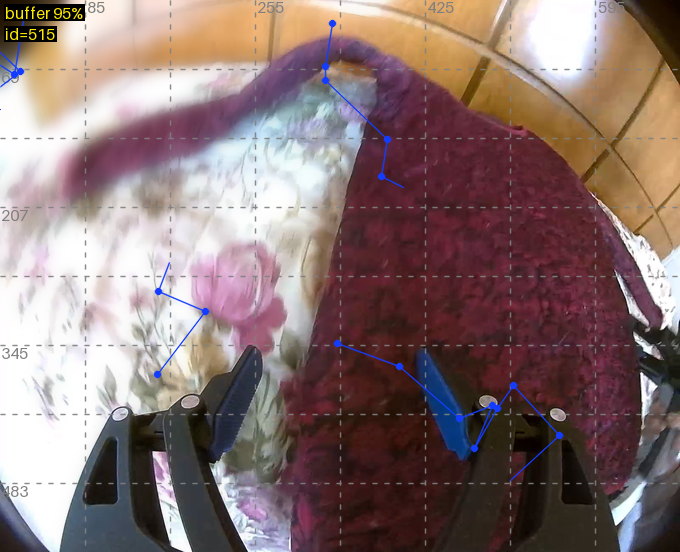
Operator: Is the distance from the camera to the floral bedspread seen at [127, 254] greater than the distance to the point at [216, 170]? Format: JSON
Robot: {"estimate": false}
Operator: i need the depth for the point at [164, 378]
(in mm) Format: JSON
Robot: {"estimate_mm": 104}
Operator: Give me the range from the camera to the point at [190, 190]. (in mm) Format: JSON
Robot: {"estimate_mm": 161}
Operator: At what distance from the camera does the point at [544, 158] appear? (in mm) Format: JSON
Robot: {"estimate_mm": 278}
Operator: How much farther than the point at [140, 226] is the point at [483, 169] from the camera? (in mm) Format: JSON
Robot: {"estimate_mm": 78}
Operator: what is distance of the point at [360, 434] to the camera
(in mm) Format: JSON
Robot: {"estimate_mm": 107}
